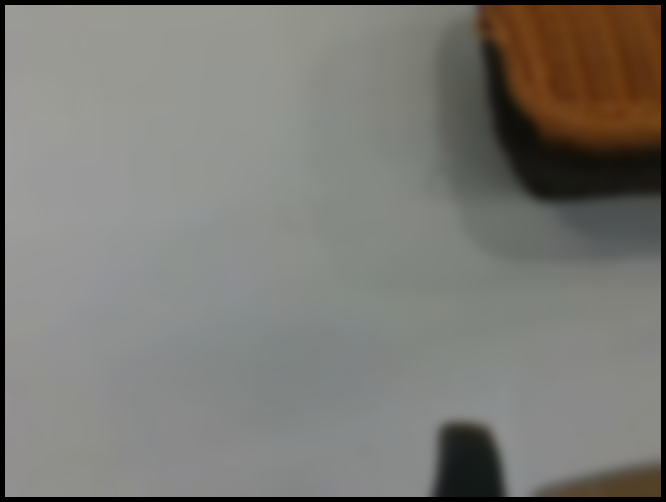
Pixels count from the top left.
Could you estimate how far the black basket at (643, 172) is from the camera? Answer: ~47.3 centimeters.
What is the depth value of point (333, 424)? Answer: ~48.4 centimeters.
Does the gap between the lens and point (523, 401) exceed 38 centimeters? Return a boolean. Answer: True
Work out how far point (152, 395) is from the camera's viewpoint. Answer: ~49.5 centimeters.
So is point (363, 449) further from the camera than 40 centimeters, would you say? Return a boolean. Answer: True
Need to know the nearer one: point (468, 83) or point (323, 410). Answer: Point (323, 410).
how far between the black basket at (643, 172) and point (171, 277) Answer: ~28.1 centimeters.
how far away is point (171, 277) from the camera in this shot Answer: ~53.2 centimeters.
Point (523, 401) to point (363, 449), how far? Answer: ~9.5 centimeters.
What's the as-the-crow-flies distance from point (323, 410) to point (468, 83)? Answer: ~25.1 centimeters.
